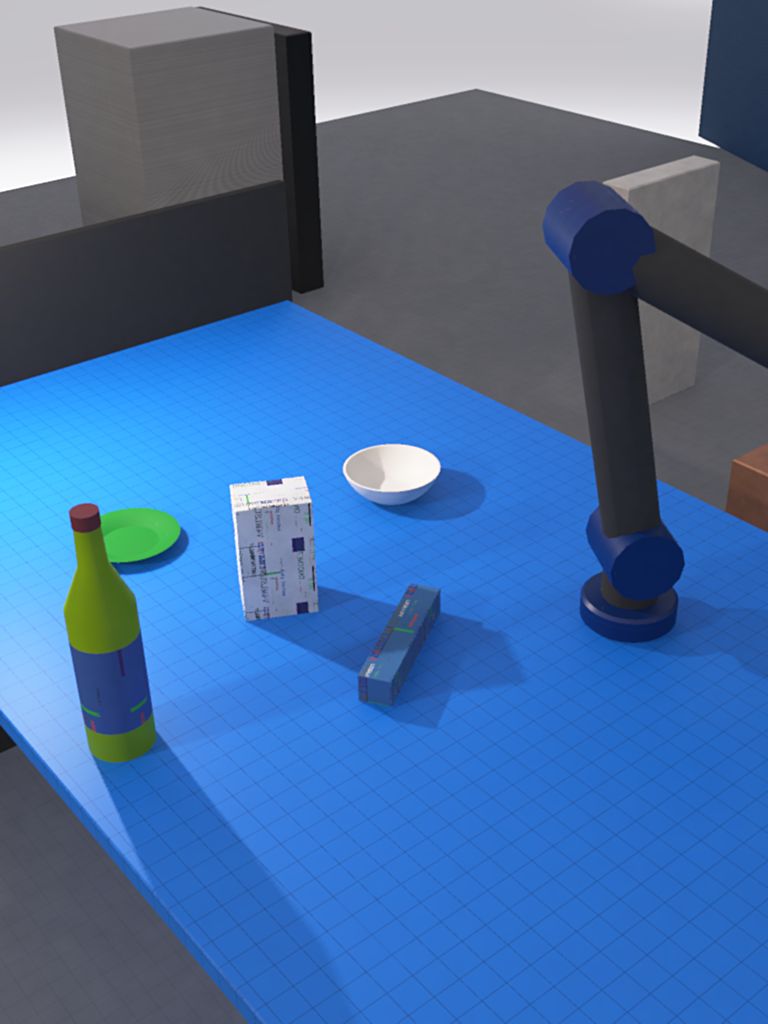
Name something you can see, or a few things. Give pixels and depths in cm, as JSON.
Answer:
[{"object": "bowl", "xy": [391, 473], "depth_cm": 191.1}, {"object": "plate", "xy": [137, 533], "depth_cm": 178.9}]

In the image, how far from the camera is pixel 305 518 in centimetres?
154.8

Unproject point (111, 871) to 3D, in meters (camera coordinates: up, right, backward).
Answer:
(-0.647, -0.490, -2.268)

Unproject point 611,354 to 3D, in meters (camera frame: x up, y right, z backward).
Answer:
(0.171, 0.247, -1.367)

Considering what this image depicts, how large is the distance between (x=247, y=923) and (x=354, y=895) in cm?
10.6

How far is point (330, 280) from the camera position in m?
4.787

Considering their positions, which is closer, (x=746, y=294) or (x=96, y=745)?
(x=746, y=294)

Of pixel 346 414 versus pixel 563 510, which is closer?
pixel 563 510

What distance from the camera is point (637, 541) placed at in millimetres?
1482

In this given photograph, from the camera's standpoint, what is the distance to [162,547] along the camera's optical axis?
1.738m

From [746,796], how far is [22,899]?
55.41 inches

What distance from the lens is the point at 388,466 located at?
1.913 metres

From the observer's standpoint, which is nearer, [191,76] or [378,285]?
[191,76]

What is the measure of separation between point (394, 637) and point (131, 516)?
1.656 feet

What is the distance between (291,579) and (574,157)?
5.020 m

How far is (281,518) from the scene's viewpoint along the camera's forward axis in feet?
5.056

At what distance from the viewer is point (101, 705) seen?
134.6 cm

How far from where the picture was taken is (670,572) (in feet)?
4.964
